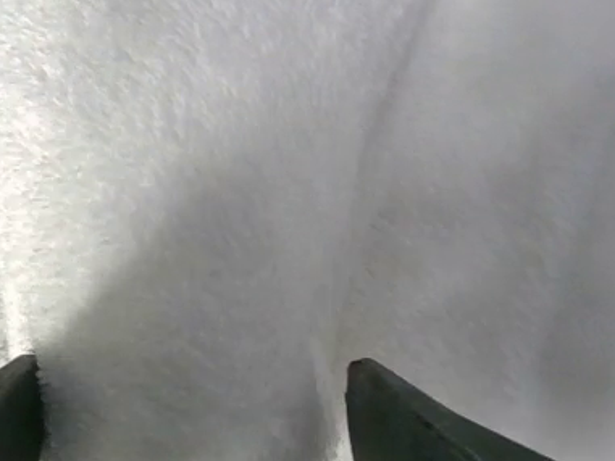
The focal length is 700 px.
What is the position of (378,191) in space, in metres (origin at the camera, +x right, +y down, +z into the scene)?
(0.016, -0.009, 0.175)

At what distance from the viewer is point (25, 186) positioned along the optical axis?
0.422 ft

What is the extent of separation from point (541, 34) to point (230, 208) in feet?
0.263

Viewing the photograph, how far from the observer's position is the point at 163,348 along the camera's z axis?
0.130 metres

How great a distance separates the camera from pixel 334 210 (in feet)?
0.480

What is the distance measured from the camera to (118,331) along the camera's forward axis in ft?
0.422

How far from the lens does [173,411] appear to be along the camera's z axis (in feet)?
0.429

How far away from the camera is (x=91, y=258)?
0.129 m

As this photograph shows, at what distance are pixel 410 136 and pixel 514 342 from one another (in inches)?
2.13

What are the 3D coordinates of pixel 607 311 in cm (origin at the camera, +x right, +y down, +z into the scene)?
(6.7, 1.9, 16.8)

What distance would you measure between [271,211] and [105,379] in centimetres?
4.5

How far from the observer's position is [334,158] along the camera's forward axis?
0.145 meters

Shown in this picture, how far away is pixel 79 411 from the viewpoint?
0.128 metres

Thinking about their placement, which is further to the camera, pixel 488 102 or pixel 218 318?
pixel 488 102

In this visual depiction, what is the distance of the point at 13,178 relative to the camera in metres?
0.129

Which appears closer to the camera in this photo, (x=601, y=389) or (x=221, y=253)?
(x=221, y=253)

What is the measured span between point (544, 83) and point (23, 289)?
0.392 ft

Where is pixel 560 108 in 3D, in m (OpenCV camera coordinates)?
(0.054, -0.026, 0.165)

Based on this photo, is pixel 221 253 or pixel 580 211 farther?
pixel 580 211
